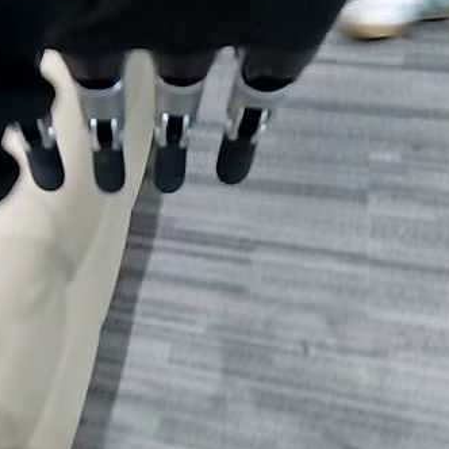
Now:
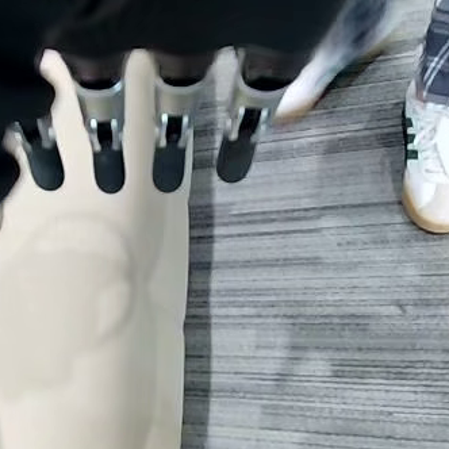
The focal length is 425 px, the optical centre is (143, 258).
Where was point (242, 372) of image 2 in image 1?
[150, 382]
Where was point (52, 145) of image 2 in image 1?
on the gripper
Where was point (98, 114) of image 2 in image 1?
on the gripper
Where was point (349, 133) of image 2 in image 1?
[295, 177]
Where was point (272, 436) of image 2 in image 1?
[165, 447]
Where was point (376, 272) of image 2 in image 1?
[291, 310]
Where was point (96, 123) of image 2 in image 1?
on the gripper
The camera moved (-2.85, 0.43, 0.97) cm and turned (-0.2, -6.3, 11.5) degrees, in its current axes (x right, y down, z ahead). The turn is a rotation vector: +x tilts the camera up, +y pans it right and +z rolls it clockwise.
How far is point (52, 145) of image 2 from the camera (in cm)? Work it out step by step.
In image 1: it moves with the camera, so can't triangulate
Estimated depth ≈ 15.2 cm
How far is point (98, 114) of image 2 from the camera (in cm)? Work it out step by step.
In image 1: it moves with the camera, so can't triangulate
Estimated depth ≈ 14.5 cm
